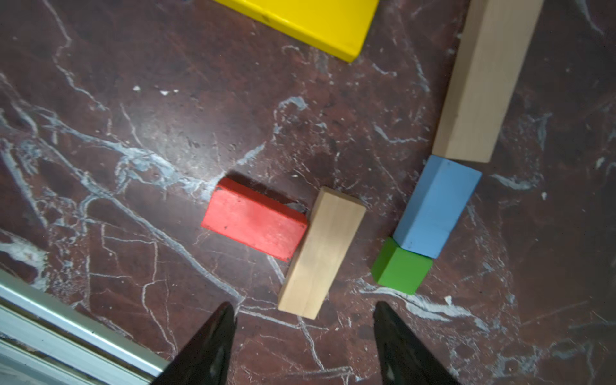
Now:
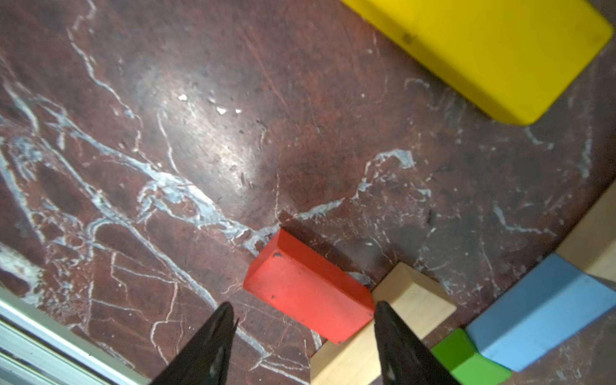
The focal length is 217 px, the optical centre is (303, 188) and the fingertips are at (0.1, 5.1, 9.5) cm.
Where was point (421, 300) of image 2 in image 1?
[337, 206]
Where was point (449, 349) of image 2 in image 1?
[383, 255]
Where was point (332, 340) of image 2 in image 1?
[282, 259]
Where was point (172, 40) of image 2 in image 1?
[123, 51]
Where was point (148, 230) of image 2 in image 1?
[127, 199]
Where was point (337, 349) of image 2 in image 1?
[290, 268]
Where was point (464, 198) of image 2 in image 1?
[351, 124]
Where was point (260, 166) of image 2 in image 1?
[200, 129]
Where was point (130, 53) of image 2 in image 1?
[97, 64]
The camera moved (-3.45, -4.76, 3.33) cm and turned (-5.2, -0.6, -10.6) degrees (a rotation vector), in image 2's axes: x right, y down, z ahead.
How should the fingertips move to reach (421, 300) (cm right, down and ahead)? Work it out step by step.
Same point in image 1: (337, 206)
Lens distortion: small
Without the rotation = (337, 206) rotated by (5.2, 0.6, 10.6) degrees = (337, 193)
Disparity in y = 193 - 300 = -107 px
Pixels from centre = 193 - 188 = 5 px
Depth = (focal length · move down - pixels from centre · move ahead) / disparity = (217 · (-4.76) - 5 · 3.33) / (-107) = (-1032.92 - 16.65) / (-107) = -1049.57 / (-107) = 9.8 cm
Right of the camera ≈ 5.4 cm
Down from the camera ≈ 4.7 cm
From the fingertips = (right, down, depth) - fingertips = (5.4, 4.7, 9.8) - (0.1, 5.1, 9.5) = (5.3, -0.4, 0.3) cm
Between the fingers? no
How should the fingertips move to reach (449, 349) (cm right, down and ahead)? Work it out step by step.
Same point in image 1: (383, 255)
Lens distortion: small
Without the rotation = (383, 255) rotated by (5.2, 0.6, 10.6) degrees = (372, 248)
Disparity in y = 248 - 349 = -101 px
Pixels from centre = 248 - 188 = 60 px
Depth = (focal length · move down - pixels from centre · move ahead) / disparity = (217 · (-4.76) - 60 · 3.33) / (-101) = (-1032.92 - 199.8) / (-101) = -1232.72 / (-101) = 12.2 cm
Right of the camera ≈ 8.3 cm
Down from the camera ≈ 8.5 cm
From the fingertips = (right, down, depth) - fingertips = (8.3, 8.5, 12.2) - (0.1, 5.1, 9.5) = (8.2, 3.4, 2.7) cm
Between the fingers? no
